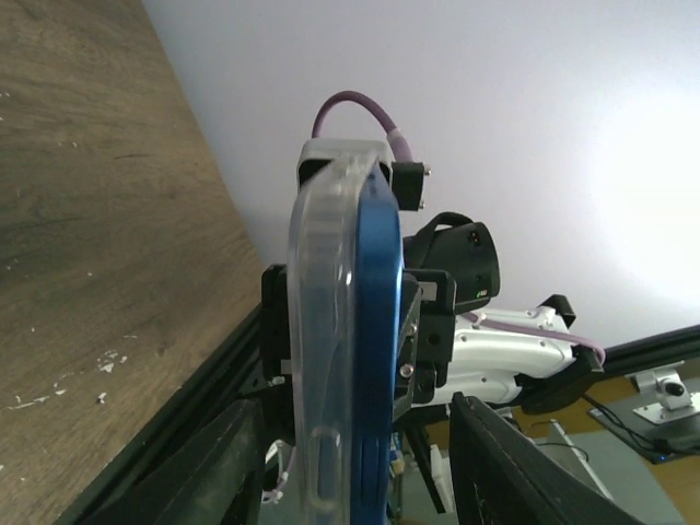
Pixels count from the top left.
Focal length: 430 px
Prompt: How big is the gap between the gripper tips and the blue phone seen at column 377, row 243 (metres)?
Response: about 0.046 m

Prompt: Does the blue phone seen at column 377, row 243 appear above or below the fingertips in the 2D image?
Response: above

